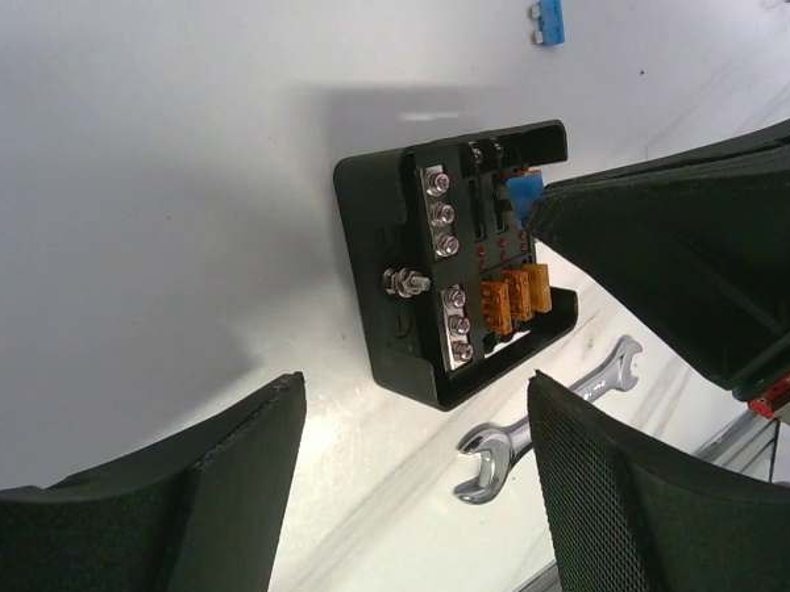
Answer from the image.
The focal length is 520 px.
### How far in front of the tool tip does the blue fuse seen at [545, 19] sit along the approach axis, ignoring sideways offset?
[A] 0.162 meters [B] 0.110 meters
[A]

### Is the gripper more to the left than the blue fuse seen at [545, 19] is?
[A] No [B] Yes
[B]

